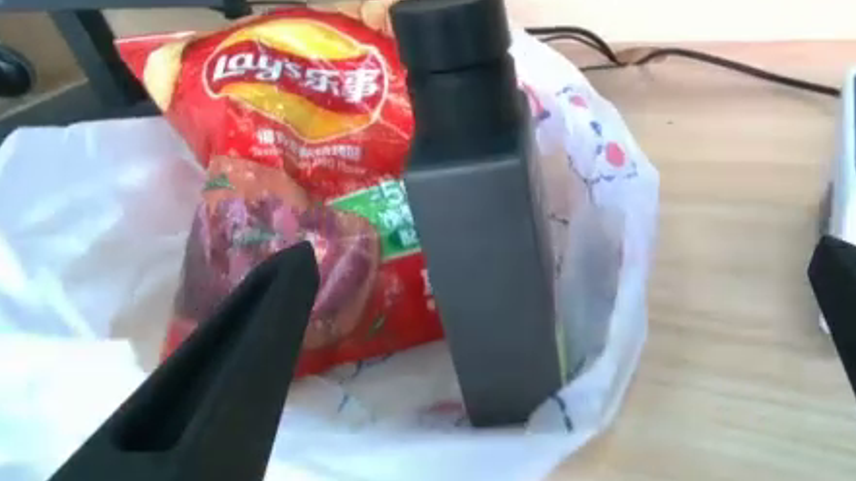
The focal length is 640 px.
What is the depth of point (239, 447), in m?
0.088
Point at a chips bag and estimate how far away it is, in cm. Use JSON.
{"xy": [276, 90], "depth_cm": 26.8}
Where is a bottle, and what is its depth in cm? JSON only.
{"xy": [470, 171], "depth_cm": 17.6}
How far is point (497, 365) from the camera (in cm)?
21.6
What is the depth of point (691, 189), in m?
0.349
